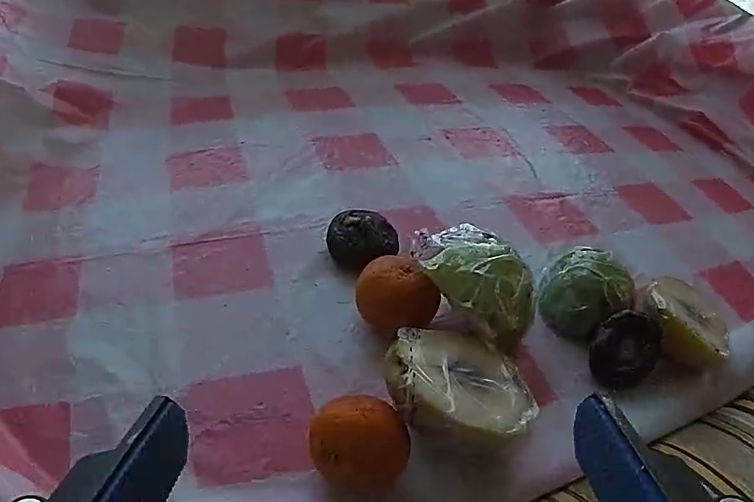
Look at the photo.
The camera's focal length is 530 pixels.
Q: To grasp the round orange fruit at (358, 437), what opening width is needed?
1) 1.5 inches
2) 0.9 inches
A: 1
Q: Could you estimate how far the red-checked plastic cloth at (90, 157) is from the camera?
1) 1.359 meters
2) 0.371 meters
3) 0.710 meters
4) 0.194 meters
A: 2
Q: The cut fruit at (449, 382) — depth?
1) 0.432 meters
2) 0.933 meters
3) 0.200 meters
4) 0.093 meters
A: 3
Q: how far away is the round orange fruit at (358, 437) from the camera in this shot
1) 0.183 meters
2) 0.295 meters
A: 1
